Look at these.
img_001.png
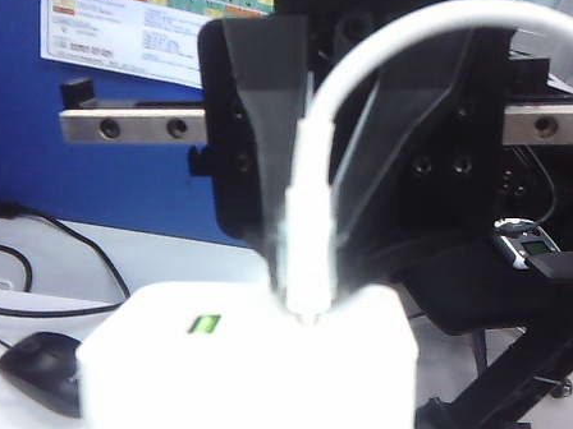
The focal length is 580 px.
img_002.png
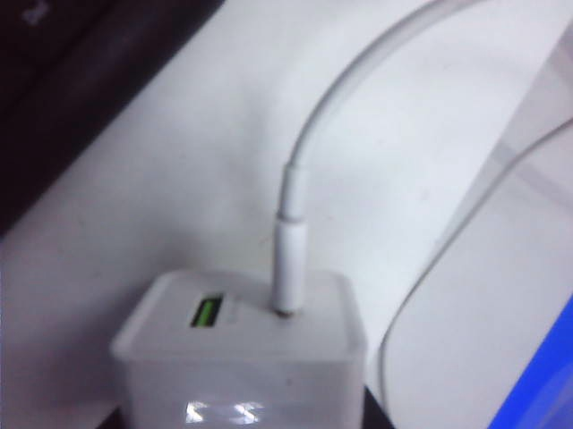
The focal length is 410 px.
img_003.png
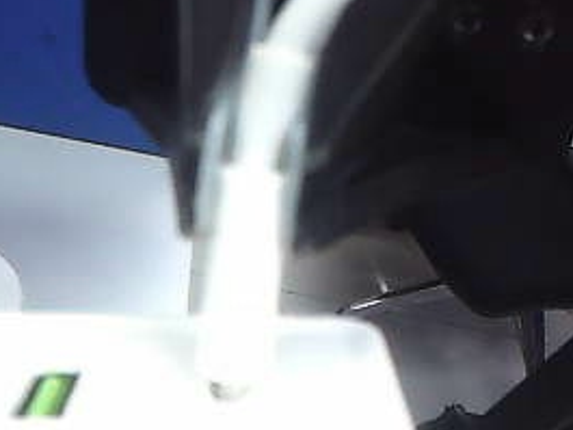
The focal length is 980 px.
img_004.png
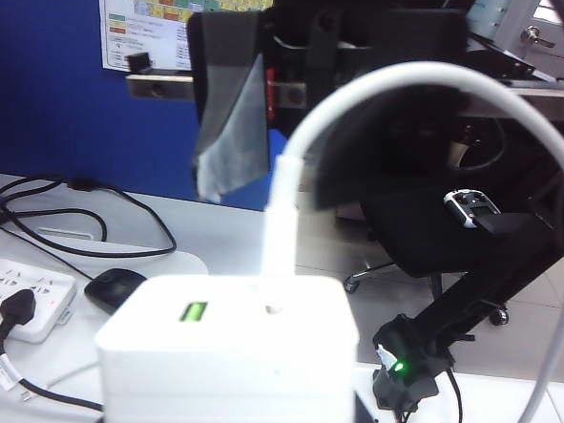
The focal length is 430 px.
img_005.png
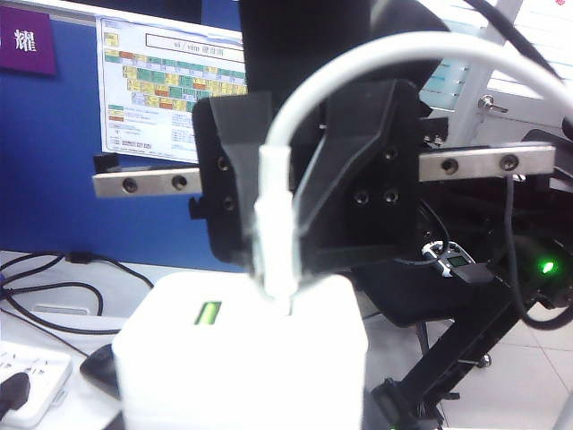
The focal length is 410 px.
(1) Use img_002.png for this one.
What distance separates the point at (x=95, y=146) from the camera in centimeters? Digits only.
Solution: 8.3
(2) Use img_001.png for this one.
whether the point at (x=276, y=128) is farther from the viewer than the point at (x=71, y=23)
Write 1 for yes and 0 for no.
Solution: 0
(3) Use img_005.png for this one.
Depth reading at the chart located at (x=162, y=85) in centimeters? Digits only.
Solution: 61.9
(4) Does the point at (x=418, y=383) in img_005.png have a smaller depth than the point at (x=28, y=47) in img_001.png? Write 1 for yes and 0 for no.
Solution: 1
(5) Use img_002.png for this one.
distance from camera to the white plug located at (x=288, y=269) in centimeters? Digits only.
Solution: 7.7
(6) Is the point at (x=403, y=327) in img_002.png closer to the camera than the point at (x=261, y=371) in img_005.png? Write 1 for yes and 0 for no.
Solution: 0
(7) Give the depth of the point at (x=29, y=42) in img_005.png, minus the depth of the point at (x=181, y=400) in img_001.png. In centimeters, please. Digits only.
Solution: 50.2
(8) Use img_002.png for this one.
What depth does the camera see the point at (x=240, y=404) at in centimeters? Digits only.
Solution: 6.4
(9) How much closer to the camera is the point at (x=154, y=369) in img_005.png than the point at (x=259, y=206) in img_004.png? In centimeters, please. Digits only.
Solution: 77.1
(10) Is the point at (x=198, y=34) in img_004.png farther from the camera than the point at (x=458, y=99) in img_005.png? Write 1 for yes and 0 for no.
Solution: 0
